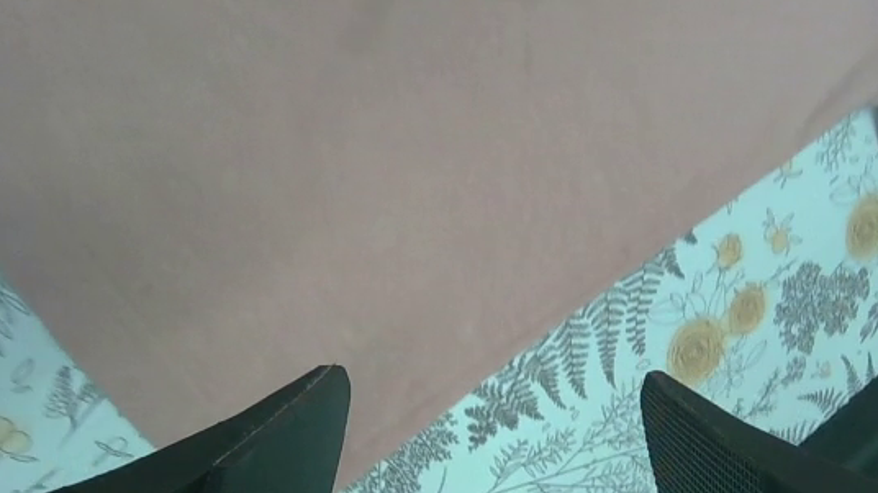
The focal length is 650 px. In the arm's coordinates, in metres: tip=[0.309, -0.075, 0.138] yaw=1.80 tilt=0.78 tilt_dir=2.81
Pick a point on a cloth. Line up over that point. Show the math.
Cloth: pixel (367, 140)
Where the gripper would land: (350, 287)
Error right in the image: about 0.009 m
Error up in the image: about 0.056 m
Image right, in the arm's axes = (cos(yaw), sin(yaw)) = (cos(1.80), sin(1.80)) = (-0.227, 0.974)
Image up, in the arm's axes = (-sin(yaw), cos(yaw)) = (-0.974, -0.227)
Move = error right * image right + error up * image up = 0.009 * (-0.227, 0.974) + 0.056 * (-0.974, -0.227) = (-0.057, -0.004) m
Target = tip + move = (0.309, -0.075) + (-0.057, -0.004) = (0.252, -0.079) m
Length of the move = sqrt((-0.057)^2 + (-0.004)^2) = 0.057 m
Lined up before moving (within 0.02 m)? 0.057 >= 0.02, so no
